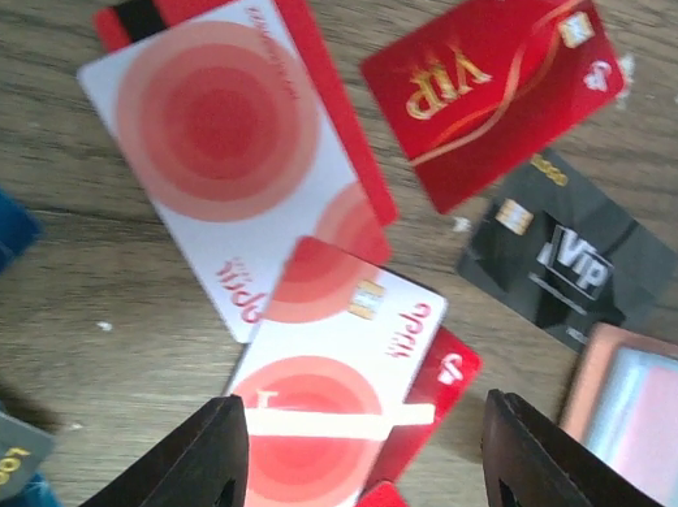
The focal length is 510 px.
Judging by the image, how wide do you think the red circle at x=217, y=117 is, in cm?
Best guess: 5.4 cm.
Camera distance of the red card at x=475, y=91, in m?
0.163 m from the camera.
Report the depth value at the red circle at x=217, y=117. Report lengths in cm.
The depth is 14.0 cm.
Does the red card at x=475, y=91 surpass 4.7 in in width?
No.
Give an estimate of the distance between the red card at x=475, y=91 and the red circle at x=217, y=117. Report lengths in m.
Best guess: 0.081 m.
